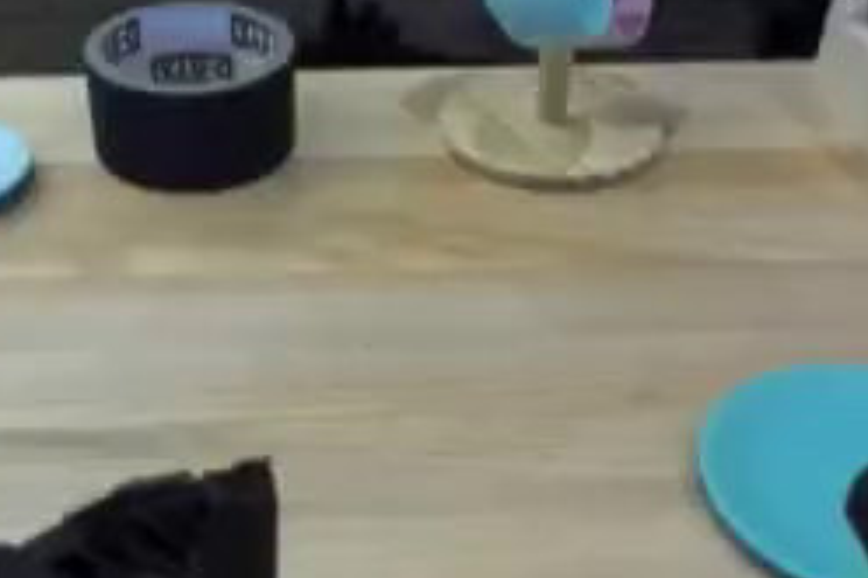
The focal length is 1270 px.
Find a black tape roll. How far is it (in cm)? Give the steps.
Pixel: (187, 96)
Endpoints: (89, 96), (295, 96)
Size in the image = 295 - 89 = 206 px
Real size ≈ 9.0 cm
Depth = focal length × real size / size in the image = 1270 × 9.0 / 206 = 55.5 cm
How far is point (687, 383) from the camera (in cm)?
45.8
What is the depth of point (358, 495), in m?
0.417
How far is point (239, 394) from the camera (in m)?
0.459
